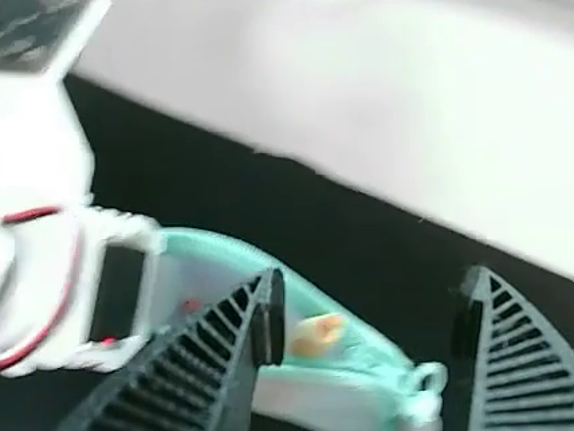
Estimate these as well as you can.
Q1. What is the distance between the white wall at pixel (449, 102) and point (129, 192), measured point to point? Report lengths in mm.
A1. Around 305 mm, point to point.

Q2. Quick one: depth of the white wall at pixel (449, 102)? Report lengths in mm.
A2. Approximately 458 mm.

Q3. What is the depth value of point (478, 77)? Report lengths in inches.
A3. It's 16.9 in away.

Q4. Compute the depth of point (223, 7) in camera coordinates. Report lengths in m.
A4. I'd estimate 0.525 m.

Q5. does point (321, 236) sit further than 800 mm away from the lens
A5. no

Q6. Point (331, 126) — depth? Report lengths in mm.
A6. Depth: 543 mm.

